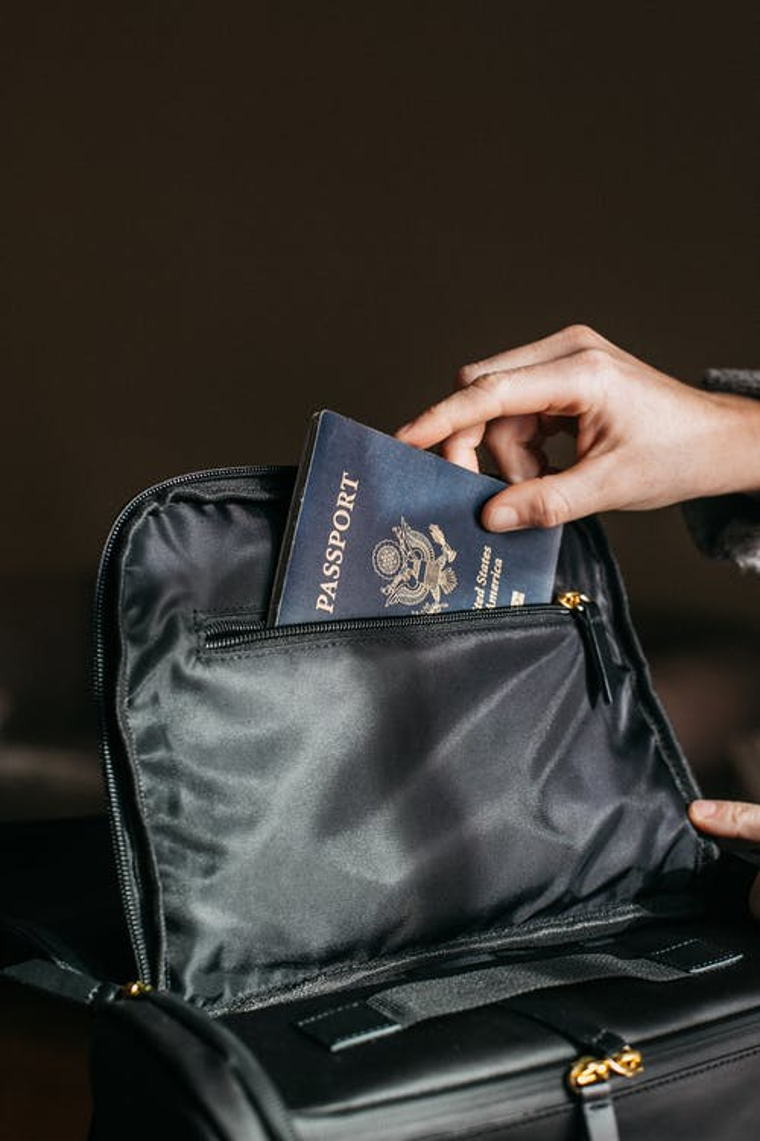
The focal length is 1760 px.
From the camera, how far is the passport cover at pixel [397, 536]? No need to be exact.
It's roughly 77 centimeters from the lens.
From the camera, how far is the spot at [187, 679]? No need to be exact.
It's roughly 72 centimeters from the lens.
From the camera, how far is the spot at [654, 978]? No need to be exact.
It's roughly 72 centimeters from the lens.
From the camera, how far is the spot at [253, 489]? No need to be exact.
It's roughly 76 centimeters from the lens.
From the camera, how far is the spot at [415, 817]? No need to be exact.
It's roughly 76 centimeters from the lens.
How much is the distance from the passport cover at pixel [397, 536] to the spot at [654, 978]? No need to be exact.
~22 centimeters
